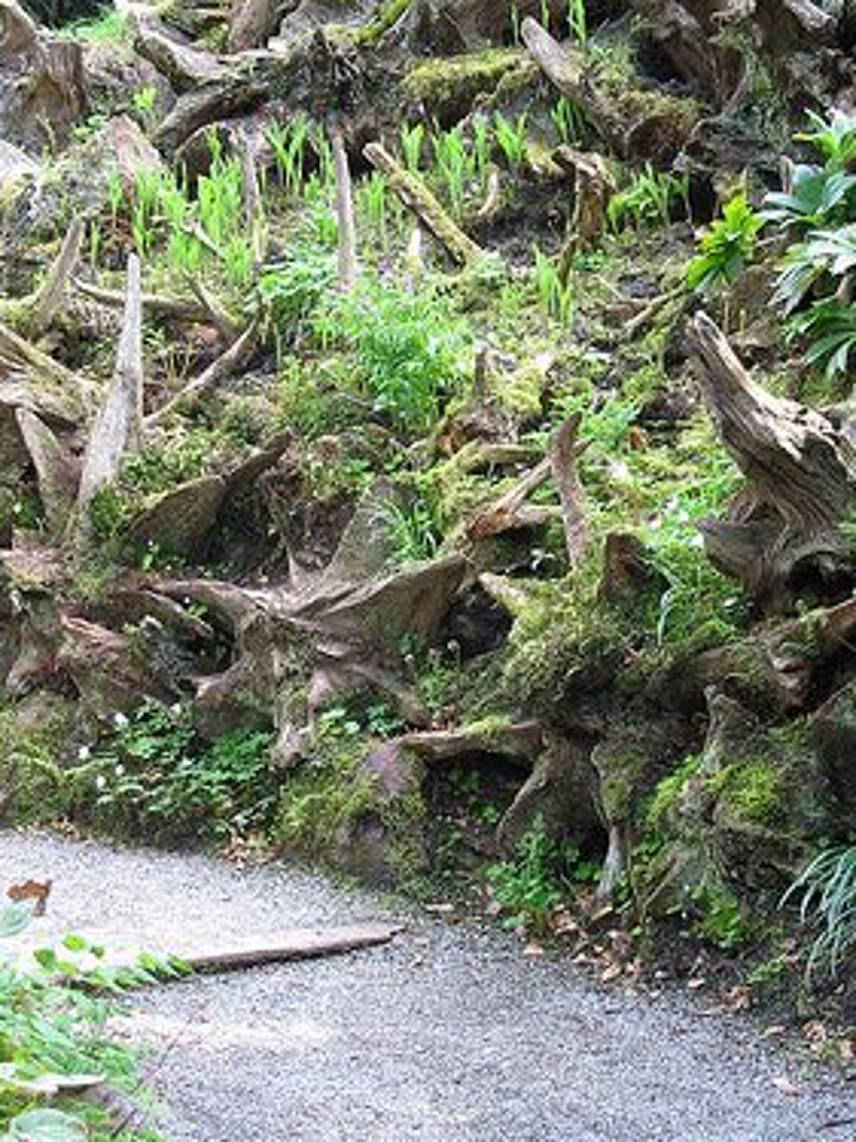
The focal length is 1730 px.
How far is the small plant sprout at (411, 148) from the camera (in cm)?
1095.3
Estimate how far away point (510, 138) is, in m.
10.812
